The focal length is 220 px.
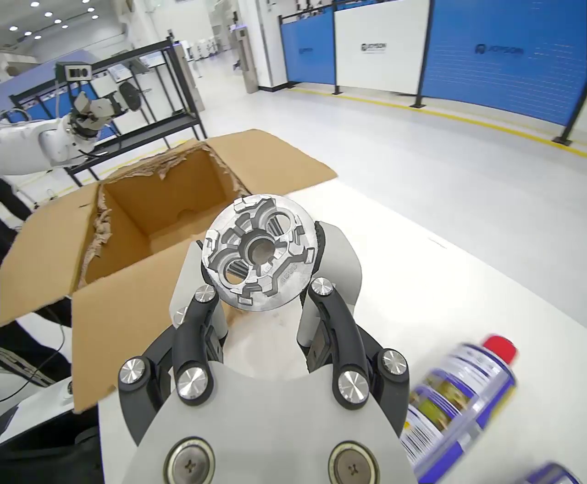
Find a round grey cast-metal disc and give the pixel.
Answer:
[261, 251]

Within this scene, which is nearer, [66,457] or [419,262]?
[419,262]

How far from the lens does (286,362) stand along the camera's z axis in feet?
0.98

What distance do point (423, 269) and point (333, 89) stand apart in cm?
422.4

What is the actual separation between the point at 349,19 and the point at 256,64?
197.6 centimetres

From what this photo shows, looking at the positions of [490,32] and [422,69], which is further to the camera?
[422,69]

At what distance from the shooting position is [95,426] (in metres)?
0.66

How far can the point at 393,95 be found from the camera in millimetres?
2858

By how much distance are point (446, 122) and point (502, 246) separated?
167.3 centimetres

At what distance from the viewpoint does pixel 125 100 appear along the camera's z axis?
19.68 inches

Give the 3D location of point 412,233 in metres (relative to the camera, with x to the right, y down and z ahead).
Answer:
(0.252, -0.011, 0.397)

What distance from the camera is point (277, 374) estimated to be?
11.43 inches

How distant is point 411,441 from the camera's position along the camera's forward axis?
0.17 meters

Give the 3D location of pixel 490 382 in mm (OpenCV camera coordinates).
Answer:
(197, 130, 181)

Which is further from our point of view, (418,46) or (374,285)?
(418,46)

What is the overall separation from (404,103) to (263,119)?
1843mm

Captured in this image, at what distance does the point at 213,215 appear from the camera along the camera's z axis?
0.55m

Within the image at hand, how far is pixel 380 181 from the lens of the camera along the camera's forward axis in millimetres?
1609

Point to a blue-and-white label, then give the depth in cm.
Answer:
(458, 390), 18.4 cm
